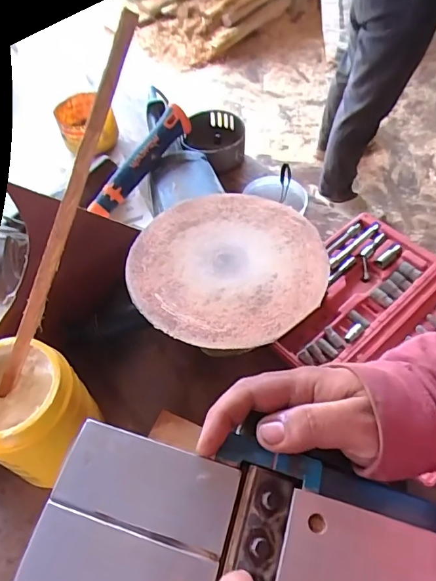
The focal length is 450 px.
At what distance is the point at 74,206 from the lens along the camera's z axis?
33.5 cm

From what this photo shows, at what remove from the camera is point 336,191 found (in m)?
1.632

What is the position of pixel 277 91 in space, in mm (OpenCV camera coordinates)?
(283, -957, 2162)

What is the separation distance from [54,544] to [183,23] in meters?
2.637

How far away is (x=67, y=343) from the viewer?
0.471m

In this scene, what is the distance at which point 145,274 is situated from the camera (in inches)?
15.86

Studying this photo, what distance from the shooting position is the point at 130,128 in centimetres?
78.2

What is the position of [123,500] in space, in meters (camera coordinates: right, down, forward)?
(-0.056, 0.125, 0.272)

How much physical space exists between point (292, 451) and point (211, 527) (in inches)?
2.56

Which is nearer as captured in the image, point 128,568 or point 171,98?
point 128,568

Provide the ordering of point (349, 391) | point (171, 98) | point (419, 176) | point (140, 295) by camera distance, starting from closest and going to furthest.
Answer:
point (349, 391) → point (140, 295) → point (419, 176) → point (171, 98)

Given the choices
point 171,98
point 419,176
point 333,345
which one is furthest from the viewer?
point 171,98

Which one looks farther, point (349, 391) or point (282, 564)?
point (349, 391)

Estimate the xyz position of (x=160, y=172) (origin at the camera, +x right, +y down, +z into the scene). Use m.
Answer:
(-0.073, -0.150, 0.574)

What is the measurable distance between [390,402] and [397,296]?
0.942 ft

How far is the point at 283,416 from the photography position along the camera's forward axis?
11.39 inches

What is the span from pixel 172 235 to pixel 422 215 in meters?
1.473

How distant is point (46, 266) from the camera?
0.354m

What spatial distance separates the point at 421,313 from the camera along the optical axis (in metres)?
0.526

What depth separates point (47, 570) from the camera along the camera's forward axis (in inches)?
9.99

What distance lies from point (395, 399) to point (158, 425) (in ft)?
0.841

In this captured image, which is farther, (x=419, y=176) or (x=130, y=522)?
(x=419, y=176)

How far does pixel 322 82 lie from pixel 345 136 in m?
0.928
